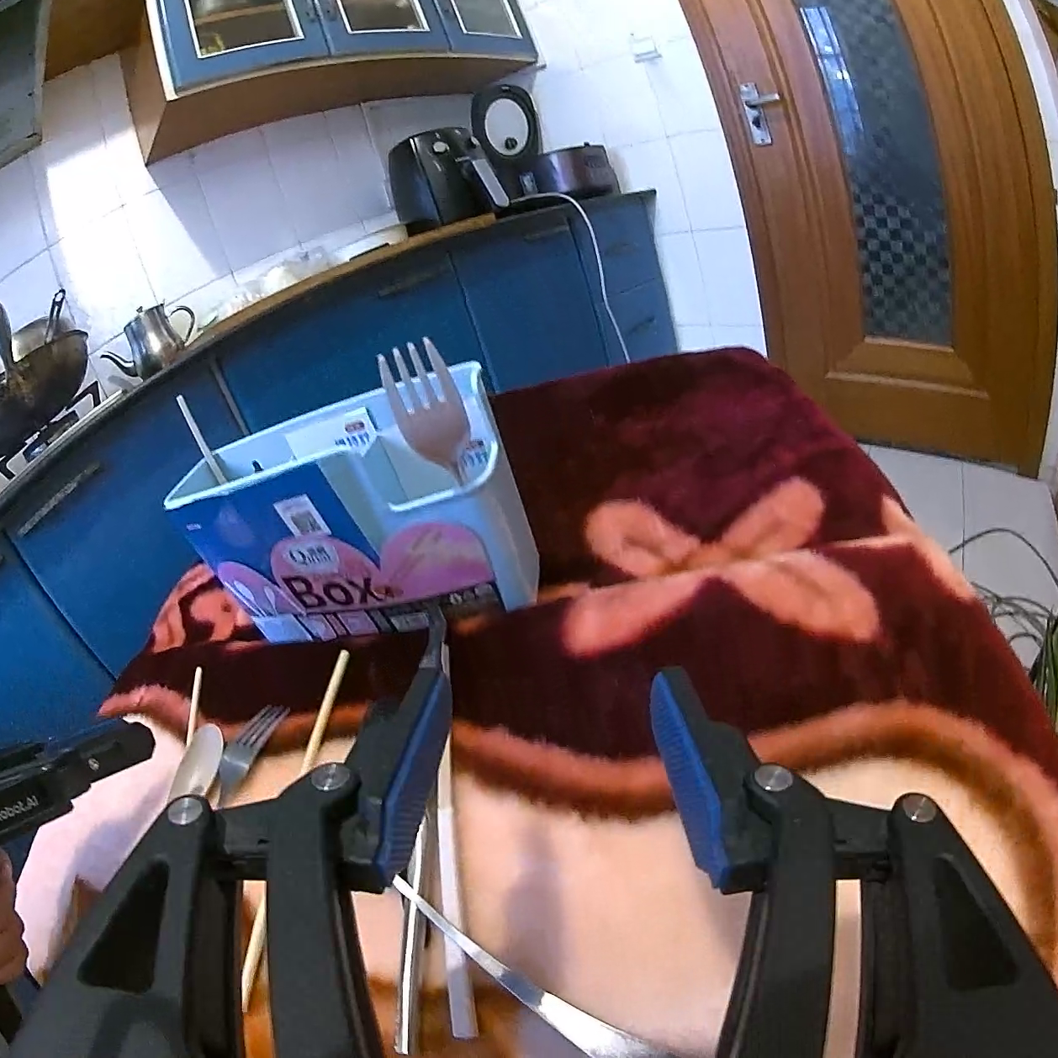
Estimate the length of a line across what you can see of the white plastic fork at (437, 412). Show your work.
Real size ≈ 3.1 cm
Edge pixels: (398, 427), (463, 403)
Size in the image = √((463 − 398)² + (427 − 403)²) = 69 px
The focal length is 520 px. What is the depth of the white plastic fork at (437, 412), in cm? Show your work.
Distance = focal length × real size ÷ size in the image = 520 × 3.1 ÷ 69 = 23.4 cm
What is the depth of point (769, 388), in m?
0.364
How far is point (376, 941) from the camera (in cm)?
13.3
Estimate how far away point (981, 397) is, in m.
0.950
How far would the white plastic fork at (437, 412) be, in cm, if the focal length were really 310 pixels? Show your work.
Distance = focal length × real size ÷ size in the image = 310 × 3.1 ÷ 69 = 13.9 cm
